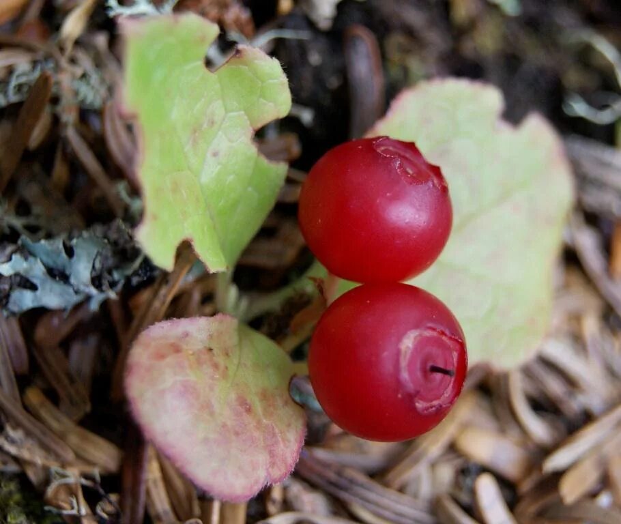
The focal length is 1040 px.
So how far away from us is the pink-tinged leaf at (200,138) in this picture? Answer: Roughly 0.058 metres.
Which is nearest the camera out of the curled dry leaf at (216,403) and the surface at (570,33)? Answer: The curled dry leaf at (216,403).
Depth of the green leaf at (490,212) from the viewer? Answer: Roughly 0.074 metres.
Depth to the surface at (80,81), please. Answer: Roughly 0.069 metres.
